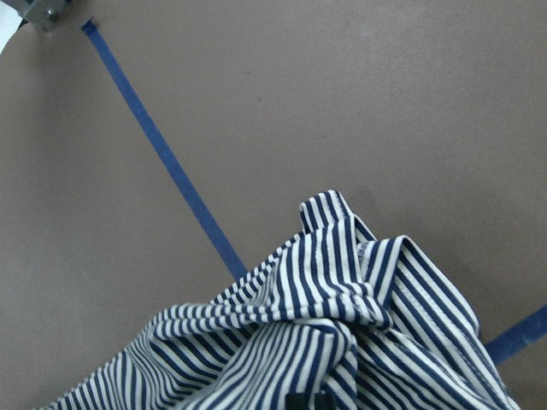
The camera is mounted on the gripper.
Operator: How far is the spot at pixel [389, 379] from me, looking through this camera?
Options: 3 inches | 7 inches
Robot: 7 inches
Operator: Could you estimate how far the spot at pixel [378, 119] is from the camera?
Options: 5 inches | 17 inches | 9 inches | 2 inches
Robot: 9 inches
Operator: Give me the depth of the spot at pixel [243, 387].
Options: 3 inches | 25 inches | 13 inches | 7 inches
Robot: 7 inches
